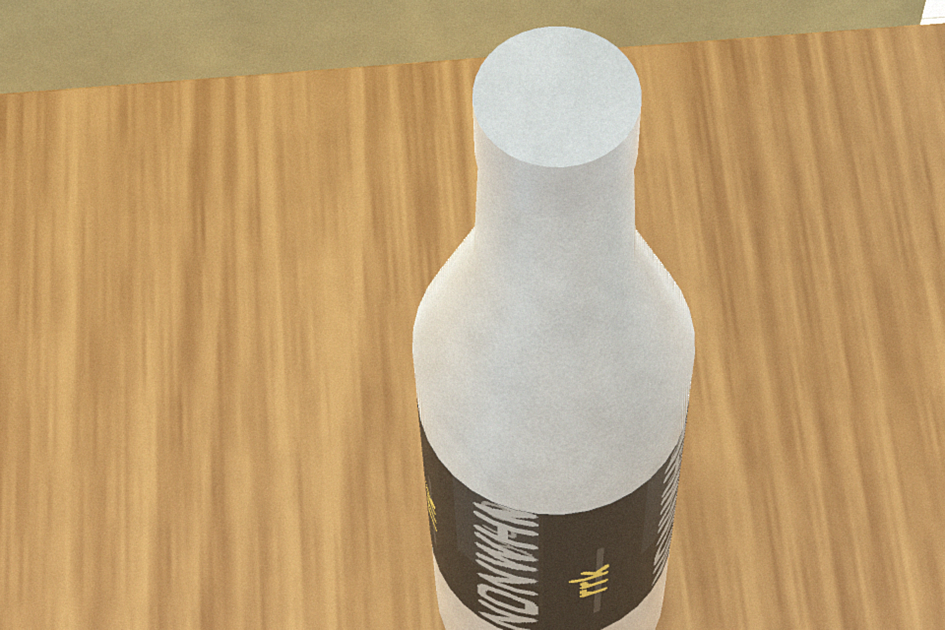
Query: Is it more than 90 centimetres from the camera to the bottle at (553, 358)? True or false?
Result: false
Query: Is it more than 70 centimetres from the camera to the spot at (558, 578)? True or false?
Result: false
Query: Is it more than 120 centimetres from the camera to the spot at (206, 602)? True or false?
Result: false
